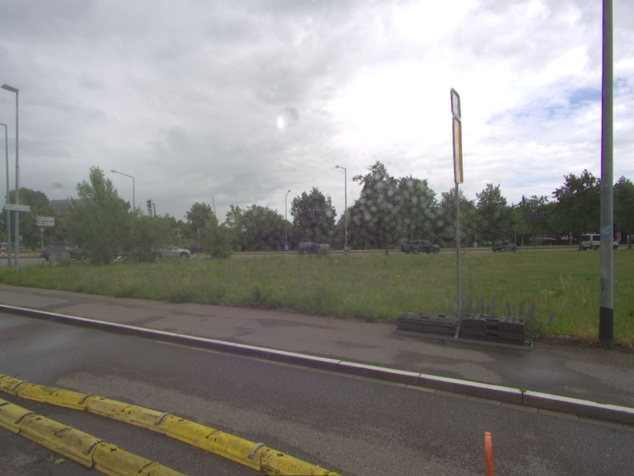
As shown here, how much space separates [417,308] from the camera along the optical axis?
768cm

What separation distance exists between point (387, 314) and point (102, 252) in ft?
68.5

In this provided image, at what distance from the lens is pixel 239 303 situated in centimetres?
882

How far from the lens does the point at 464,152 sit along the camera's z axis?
5884mm

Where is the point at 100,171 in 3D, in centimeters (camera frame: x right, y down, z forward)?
(-1383, -409, 2423)

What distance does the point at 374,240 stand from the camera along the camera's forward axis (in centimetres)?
7940

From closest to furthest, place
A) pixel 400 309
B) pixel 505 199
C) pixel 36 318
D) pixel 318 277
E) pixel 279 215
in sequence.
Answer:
pixel 400 309, pixel 36 318, pixel 318 277, pixel 279 215, pixel 505 199

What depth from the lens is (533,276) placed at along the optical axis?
57.2 ft

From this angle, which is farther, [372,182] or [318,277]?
[372,182]

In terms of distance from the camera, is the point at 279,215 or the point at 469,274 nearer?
the point at 469,274

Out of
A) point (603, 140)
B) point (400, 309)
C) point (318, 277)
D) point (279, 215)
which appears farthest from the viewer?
point (279, 215)

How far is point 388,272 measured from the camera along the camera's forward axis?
19720 millimetres

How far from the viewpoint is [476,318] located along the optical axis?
578 cm

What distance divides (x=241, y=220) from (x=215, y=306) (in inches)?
2351

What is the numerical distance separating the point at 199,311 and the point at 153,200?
3737cm

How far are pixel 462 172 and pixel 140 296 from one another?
850 cm

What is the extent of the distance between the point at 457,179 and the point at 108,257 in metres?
22.5

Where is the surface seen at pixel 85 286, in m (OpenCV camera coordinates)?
(-7.10, 1.44, 11.56)

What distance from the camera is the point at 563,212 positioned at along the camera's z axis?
54976 mm

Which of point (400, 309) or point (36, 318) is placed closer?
point (400, 309)

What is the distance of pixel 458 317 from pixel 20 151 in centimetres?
1938

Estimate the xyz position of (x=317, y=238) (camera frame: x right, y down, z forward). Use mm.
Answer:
(132, 21, 75895)

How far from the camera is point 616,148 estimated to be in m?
5.33
